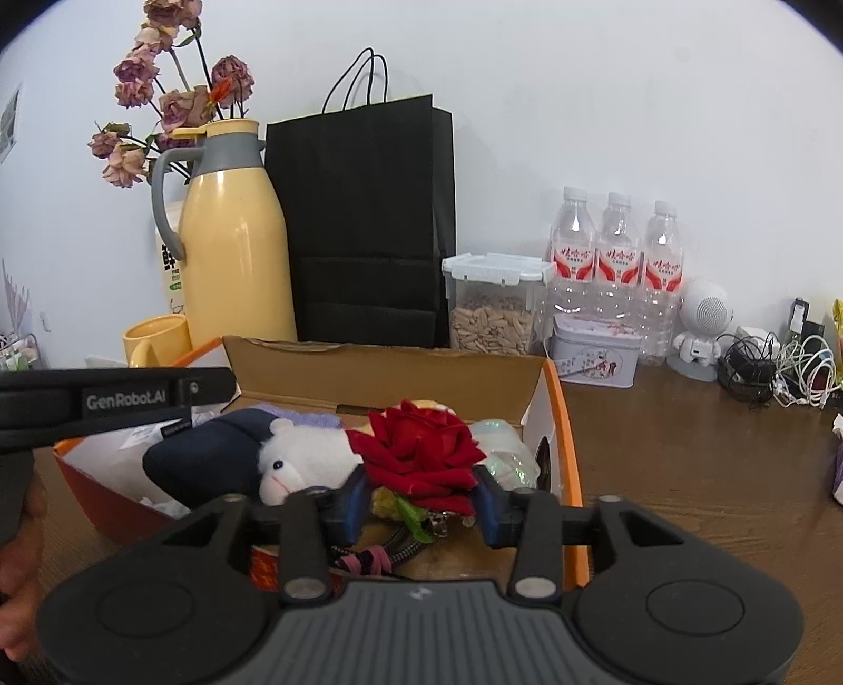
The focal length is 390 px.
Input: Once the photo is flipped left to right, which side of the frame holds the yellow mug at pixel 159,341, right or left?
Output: right
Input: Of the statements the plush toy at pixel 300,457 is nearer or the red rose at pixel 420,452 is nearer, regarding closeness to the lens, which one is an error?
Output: the plush toy is nearer
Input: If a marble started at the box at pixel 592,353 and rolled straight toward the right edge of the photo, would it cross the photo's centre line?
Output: no
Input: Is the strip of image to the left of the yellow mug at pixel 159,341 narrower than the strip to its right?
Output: yes
